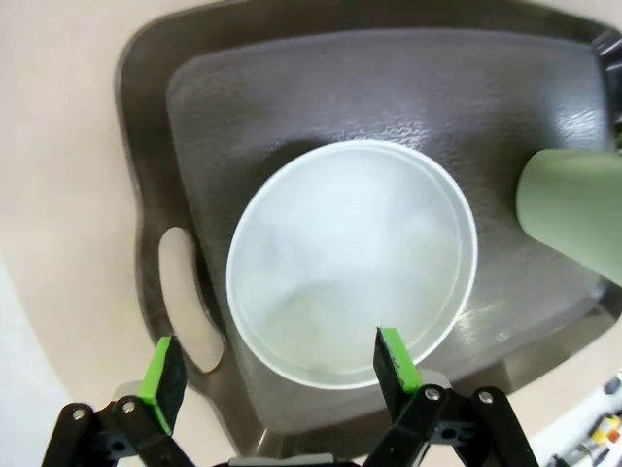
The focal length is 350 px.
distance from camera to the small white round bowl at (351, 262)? 193 mm
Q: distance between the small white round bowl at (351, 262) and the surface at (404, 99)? 96 mm
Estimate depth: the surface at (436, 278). 187 mm
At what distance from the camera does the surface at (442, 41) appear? 176 mm
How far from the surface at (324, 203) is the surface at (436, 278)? 76 mm
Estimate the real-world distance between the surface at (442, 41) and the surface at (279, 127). 113 mm
